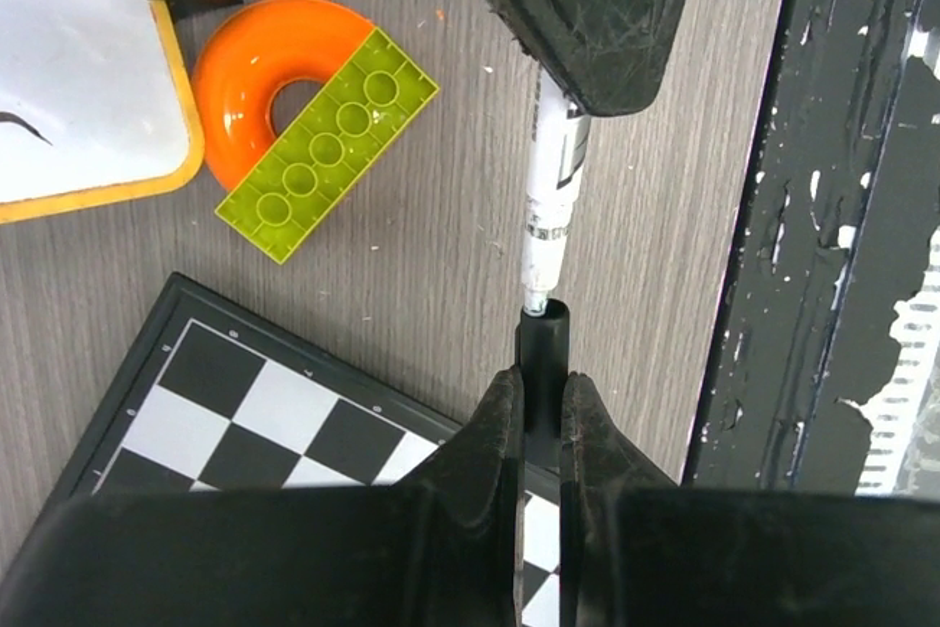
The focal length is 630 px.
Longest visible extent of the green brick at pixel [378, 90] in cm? Best guess, 9.6 centimetres.
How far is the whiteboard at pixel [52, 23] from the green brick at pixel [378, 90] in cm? That's roughly 10.4 centimetres.
